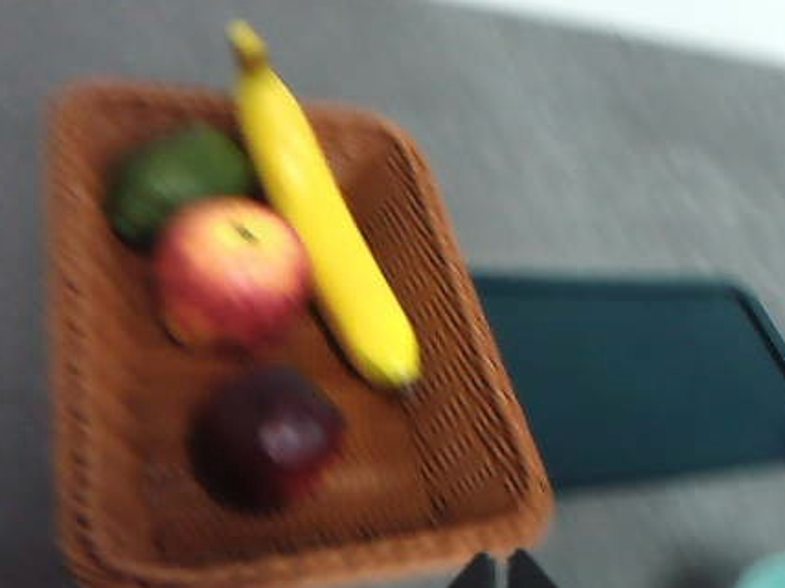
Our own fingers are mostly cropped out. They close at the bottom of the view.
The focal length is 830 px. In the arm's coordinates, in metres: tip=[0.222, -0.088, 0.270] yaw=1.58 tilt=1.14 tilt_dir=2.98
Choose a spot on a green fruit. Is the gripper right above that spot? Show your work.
Green fruit: pixel (177, 175)
Where the gripper would land: below the picture
Error right in the picture: about -0.109 m
Error up in the picture: about 0.292 m
Picture right, in the arm's axes = (cos(yaw), sin(yaw)) = (cos(1.58), sin(1.58)) = (-0.009, 1.000)
Picture up, in the arm's axes = (-sin(yaw), cos(yaw)) = (-1.000, -0.009)
Move = error right * picture right + error up * picture up = -0.109 * (-0.009, 1.000) + 0.292 * (-1.000, -0.009) = (-0.291, -0.112) m
New position = tip + move = (0.222, -0.088) + (-0.291, -0.112) = (-0.069, -0.200) m
Length of the move = sqrt((-0.291)^2 + (-0.112)^2) = 0.312 m
Lined up (within 0.02 m)? 0.312 >= 0.02, so no
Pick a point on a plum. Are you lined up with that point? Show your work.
Plum: pixel (267, 434)
Where the gripper would land: below the picture
Error right in the picture: about -0.040 m
Error up in the picture: about 0.152 m
Picture right, in the arm's axes = (cos(yaw), sin(yaw)) = (cos(1.58), sin(1.58)) = (-0.009, 1.000)
Picture up, in the arm's axes = (-sin(yaw), cos(yaw)) = (-1.000, -0.009)
Move = error right * picture right + error up * picture up = -0.040 * (-0.009, 1.000) + 0.152 * (-1.000, -0.009) = (-0.152, -0.041) m
New position = tip + move = (0.222, -0.088) + (-0.152, -0.041) = (0.070, -0.129) m
Length of the move = sqrt((-0.152)^2 + (-0.041)^2) = 0.157 m
Lined up (within 0.02 m)? 0.157 >= 0.02, so no
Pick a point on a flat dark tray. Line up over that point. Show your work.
Flat dark tray: pixel (646, 375)
Where the gripper would land: below the picture
Error right in the picture: about 0.185 m
Error up in the picture: about 0.311 m
Picture right, in the arm's axes = (cos(yaw), sin(yaw)) = (cos(1.58), sin(1.58)) = (-0.009, 1.000)
Picture up, in the arm's axes = (-sin(yaw), cos(yaw)) = (-1.000, -0.009)
Move = error right * picture right + error up * picture up = 0.185 * (-0.009, 1.000) + 0.311 * (-1.000, -0.009) = (-0.313, 0.182) m
New position = tip + move = (0.222, -0.088) + (-0.313, 0.182) = (-0.091, 0.094) m
Length of the move = sqrt((-0.313)^2 + 0.182^2) = 0.362 m
Lined up before the move (within 0.02 m)? 0.362 >= 0.02, so no
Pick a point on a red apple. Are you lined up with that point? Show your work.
Red apple: pixel (228, 269)
Where the gripper would land: below the picture
Error right in the picture: about -0.072 m
Error up in the picture: about 0.229 m
Picture right, in the arm's axes = (cos(yaw), sin(yaw)) = (cos(1.58), sin(1.58)) = (-0.009, 1.000)
Picture up, in the arm's axes = (-sin(yaw), cos(yaw)) = (-1.000, -0.009)
Move = error right * picture right + error up * picture up = -0.072 * (-0.009, 1.000) + 0.229 * (-1.000, -0.009) = (-0.228, -0.074) m
New position = tip + move = (0.222, -0.088) + (-0.228, -0.074) = (-0.006, -0.162) m
Length of the move = sqrt((-0.228)^2 + (-0.074)^2) = 0.240 m
Lined up (within 0.02 m)? 0.240 >= 0.02, so no
